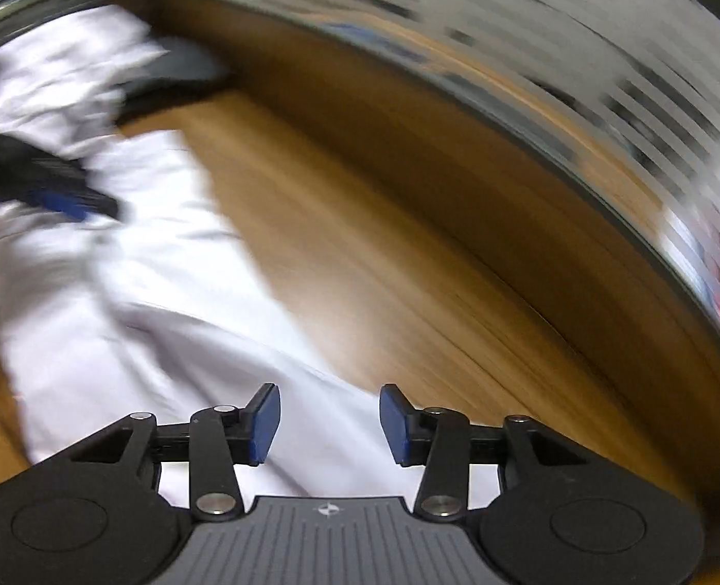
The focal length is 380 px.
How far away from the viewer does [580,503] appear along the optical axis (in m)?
0.050

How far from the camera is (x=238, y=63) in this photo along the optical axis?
46.8 centimetres

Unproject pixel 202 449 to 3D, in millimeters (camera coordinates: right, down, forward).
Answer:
(-32, 32, 69)

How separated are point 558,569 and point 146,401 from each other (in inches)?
10.09

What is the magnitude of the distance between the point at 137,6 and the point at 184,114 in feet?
1.171

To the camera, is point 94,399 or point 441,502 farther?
point 94,399

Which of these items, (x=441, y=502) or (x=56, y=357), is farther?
(x=56, y=357)

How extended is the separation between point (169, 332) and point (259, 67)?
0.388 metres

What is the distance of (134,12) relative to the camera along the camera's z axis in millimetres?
486

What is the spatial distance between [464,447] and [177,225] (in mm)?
308

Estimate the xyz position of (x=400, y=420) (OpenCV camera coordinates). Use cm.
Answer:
(1.1, 3.3, 9.8)

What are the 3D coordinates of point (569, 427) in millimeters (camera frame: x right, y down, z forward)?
(176, 109, 272)

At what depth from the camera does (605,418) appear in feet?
0.923

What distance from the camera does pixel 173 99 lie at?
44.9 cm

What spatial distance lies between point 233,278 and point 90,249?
134mm

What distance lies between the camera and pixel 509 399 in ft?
0.909

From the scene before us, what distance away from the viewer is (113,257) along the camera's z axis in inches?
10.89

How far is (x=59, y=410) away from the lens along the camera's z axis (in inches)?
8.27

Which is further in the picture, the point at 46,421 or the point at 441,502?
the point at 46,421

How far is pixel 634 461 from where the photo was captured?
265 millimetres

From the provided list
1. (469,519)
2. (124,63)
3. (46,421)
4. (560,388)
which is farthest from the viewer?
(124,63)

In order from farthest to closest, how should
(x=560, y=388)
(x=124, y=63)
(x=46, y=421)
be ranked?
(x=124, y=63)
(x=560, y=388)
(x=46, y=421)

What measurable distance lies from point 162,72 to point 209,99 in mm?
89
